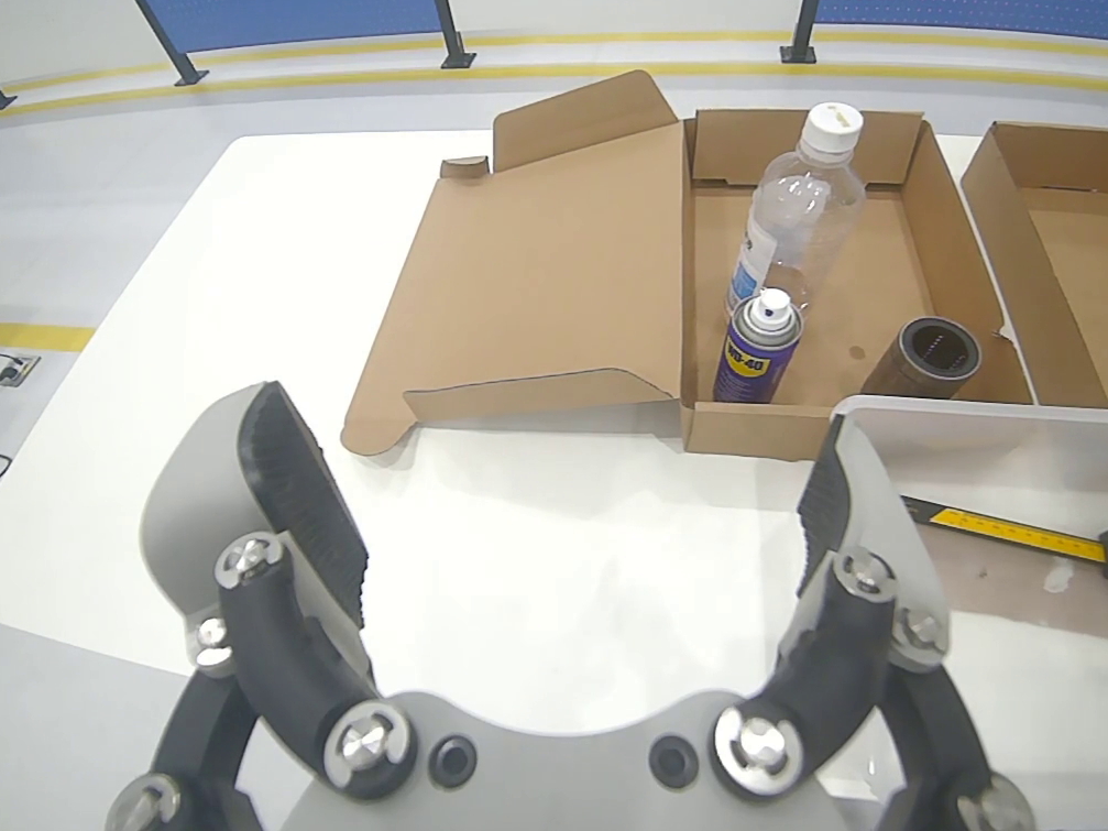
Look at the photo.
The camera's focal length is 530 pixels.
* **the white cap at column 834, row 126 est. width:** 29 mm.
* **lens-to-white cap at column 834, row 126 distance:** 280 mm.
